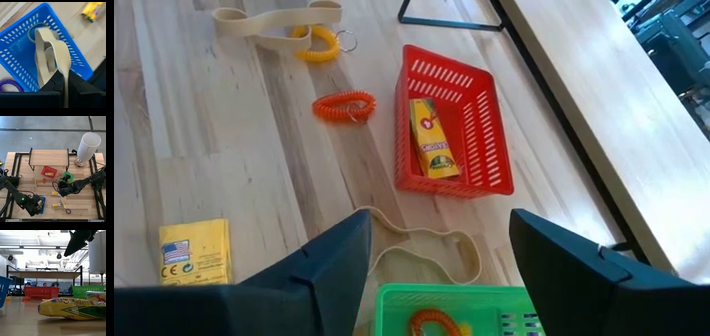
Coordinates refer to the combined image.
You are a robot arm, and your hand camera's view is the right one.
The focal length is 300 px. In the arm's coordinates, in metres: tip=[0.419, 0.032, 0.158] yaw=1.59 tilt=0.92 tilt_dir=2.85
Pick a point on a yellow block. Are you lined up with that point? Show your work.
Yellow block: pixel (196, 251)
Going straight down, the gripper lands at: (354, 282)
Error right in the picture ≈ -0.110 m
Error up in the picture ≈ 0.010 m
Picture right, in the arm's axes = (cos(yaw), sin(yaw)) = (cos(1.59), sin(1.59)) = (-0.019, 1.000)
Picture up, in the arm's axes = (-sin(yaw), cos(yaw)) = (-1.000, -0.019)
Move = error right × picture right + error up × picture up = -0.110 × (-0.019, 1.000) + 0.010 × (-1.000, -0.019) = (-0.008, -0.110) m
Goal = tip + move = (0.419, 0.032) + (-0.008, -0.110) = (0.411, -0.078) m
Length of the move = √((-0.008)² + (-0.110)²) = 0.110 m
Lined up (within 0.02 m)? 0.110 ≥ 0.02, so no
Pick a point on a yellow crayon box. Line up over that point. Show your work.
Yellow crayon box: pixel (431, 140)
Going straight down, the gripper lands at: (354, 282)
Error right in the picture ≈ 0.063 m
Error up in the picture ≈ 0.142 m
Picture right, in the arm's axes = (cos(yaw), sin(yaw)) = (cos(1.59), sin(1.59)) = (-0.019, 1.000)
Picture up, in the arm's axes = (-sin(yaw), cos(yaw)) = (-1.000, -0.019)
Move = error right × picture right + error up × picture up = 0.063 × (-0.019, 1.000) + 0.142 × (-1.000, -0.019) = (-0.143, 0.060) m
Goal = tip + move = (0.419, 0.032) + (-0.143, 0.060) = (0.276, 0.092) m
Length of the move = √((-0.143)² + 0.060²) = 0.155 m
Already lined up (within 0.02 m)? 0.155 ≥ 0.02, so no
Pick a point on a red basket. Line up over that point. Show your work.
Red basket: pixel (486, 160)
Going straight down, the gripper lands at: (354, 282)
Error right in the picture ≈ 0.124 m
Error up in the picture ≈ 0.128 m
Picture right, in the arm's axes = (cos(yaw), sin(yaw)) = (cos(1.59), sin(1.59)) = (-0.019, 1.000)
Picture up, in the arm's axes = (-sin(yaw), cos(yaw)) = (-1.000, -0.019)
Move = error right × picture right + error up × picture up = 0.124 × (-0.019, 1.000) + 0.128 × (-1.000, -0.019) = (-0.130, 0.122) m
Goal = tip + move = (0.419, 0.032) + (-0.130, 0.122) = (0.289, 0.154) m
Length of the move = √((-0.130)² + 0.122²) = 0.178 m
Already lined up (within 0.02 m)? 0.178 ≥ 0.02, so no
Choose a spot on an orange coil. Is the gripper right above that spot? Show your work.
Orange coil: pixel (344, 105)
Going straight down, the gripper lands at: (354, 282)
Error right in the picture ≈ -0.029 m
Error up in the picture ≈ 0.169 m
Picture right, in the arm's axes = (cos(yaw), sin(yaw)) = (cos(1.59), sin(1.59)) = (-0.019, 1.000)
Picture up, in the arm's axes = (-sin(yaw), cos(yaw)) = (-1.000, -0.019)
Move = error right × picture right + error up × picture up = -0.029 × (-0.019, 1.000) + 0.169 × (-1.000, -0.019) = (-0.168, -0.032) m
Goal = tip + move = (0.419, 0.032) + (-0.168, -0.032) = (0.251, 0.000) m
Length of the move = √((-0.168)² + (-0.032)²) = 0.171 m
Lined up (within 0.02 m)? 0.171 ≥ 0.02, so no
